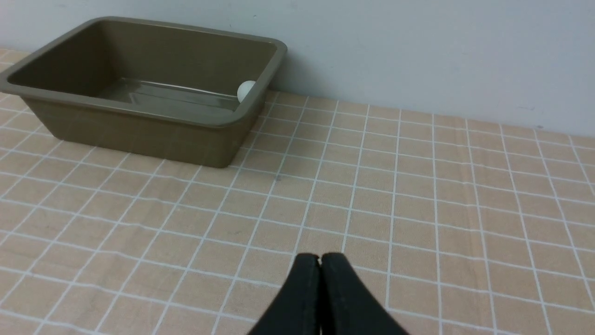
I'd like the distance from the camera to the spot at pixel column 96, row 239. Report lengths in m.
I'd estimate 0.434 meters.

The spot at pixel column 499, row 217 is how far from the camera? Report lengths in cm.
It's about 48.1 centimeters away.

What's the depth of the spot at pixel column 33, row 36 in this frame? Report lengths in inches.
28.6 inches or so.

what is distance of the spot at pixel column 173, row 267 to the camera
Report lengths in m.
Close to 0.411 meters.

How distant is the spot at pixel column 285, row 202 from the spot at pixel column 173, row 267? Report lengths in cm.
approx 14.1 centimeters

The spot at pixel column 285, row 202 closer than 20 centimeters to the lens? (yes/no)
no

